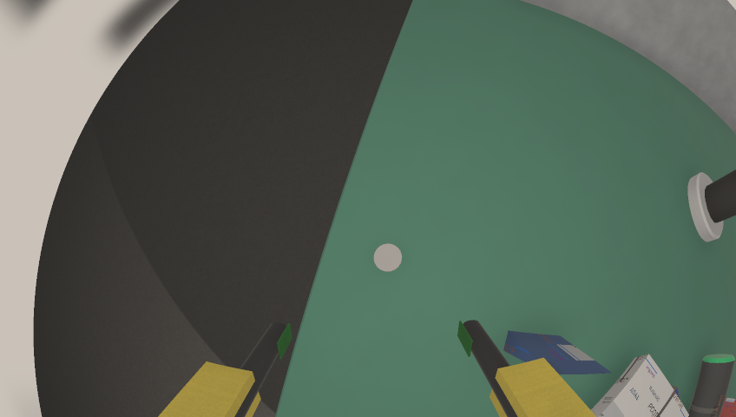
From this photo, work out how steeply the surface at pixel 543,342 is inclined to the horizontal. 77 deg
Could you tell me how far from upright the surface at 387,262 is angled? 90 deg
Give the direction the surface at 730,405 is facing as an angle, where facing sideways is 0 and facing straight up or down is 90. 0 deg
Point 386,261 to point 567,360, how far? 14 centimetres
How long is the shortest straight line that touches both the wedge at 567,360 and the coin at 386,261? 10 centimetres
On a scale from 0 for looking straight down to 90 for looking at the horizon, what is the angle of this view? 19 deg
